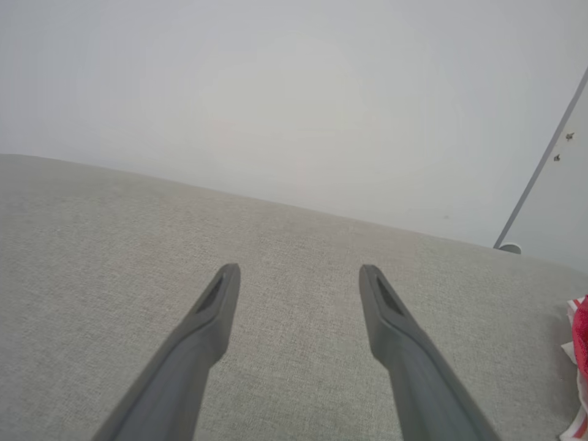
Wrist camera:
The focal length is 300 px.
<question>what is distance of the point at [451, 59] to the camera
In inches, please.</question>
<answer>~17.1 in.</answer>
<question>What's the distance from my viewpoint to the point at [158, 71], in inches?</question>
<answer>~19.3 in.</answer>
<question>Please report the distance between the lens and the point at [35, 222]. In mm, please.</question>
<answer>~321 mm.</answer>
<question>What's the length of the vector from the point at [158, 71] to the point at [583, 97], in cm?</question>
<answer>~65.9 cm.</answer>
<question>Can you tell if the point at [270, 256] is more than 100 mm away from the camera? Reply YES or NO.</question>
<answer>YES.</answer>
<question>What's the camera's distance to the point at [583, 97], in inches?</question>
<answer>~16.8 in.</answer>
